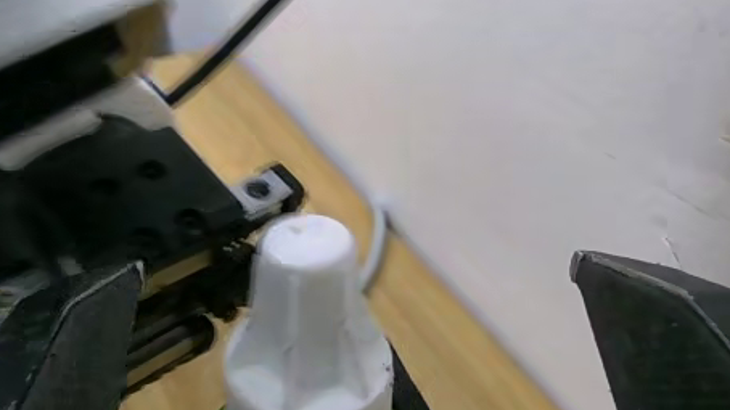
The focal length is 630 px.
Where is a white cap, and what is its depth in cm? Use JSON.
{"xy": [309, 360], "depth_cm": 11.1}
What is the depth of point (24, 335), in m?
0.07
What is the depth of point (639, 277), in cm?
8.6
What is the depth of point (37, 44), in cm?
8.6
